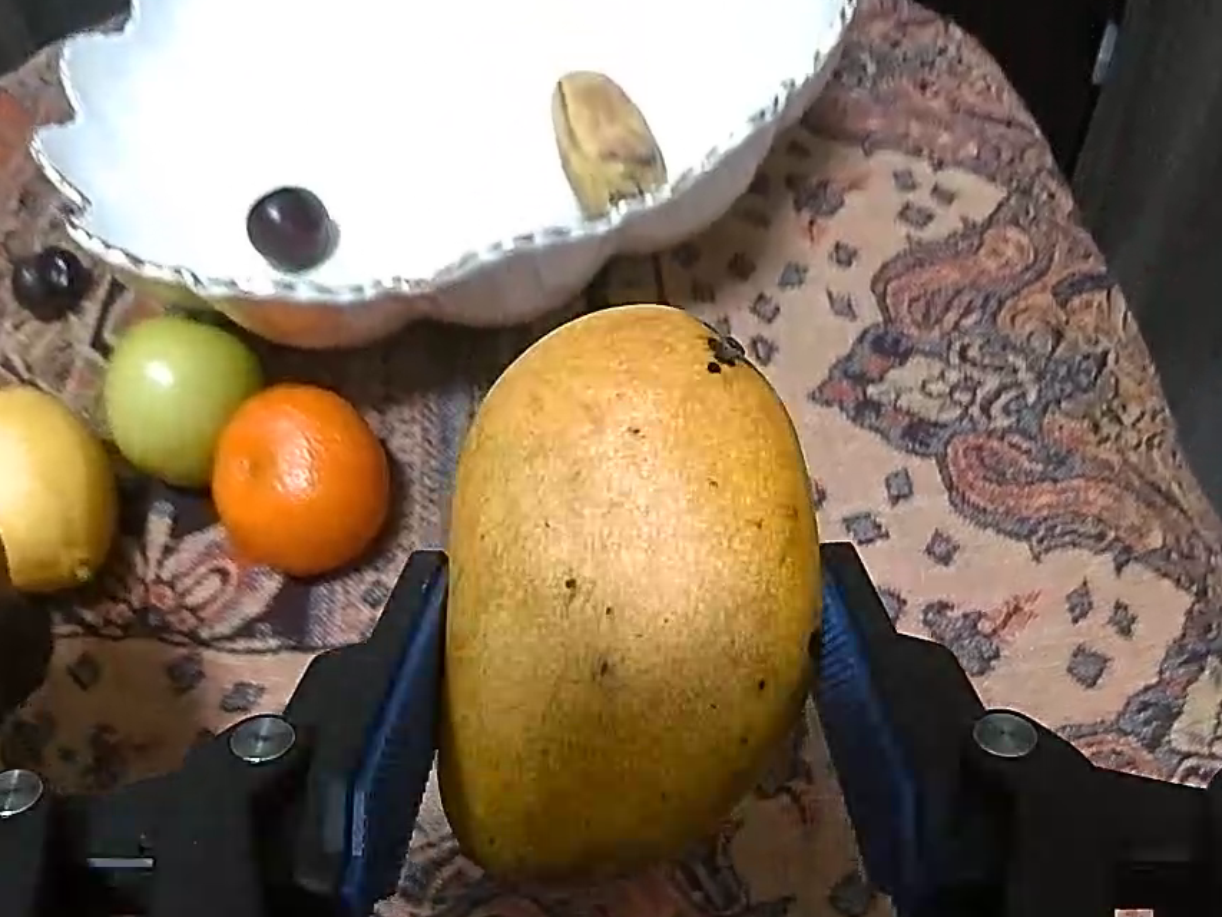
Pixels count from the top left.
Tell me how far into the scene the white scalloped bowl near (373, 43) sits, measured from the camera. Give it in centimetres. Close to 35.0cm.
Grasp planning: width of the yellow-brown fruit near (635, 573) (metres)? It measures about 0.045m.
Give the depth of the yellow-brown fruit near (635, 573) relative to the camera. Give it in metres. Roughly 0.096m.
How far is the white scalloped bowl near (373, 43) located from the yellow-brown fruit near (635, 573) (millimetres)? About 314mm.
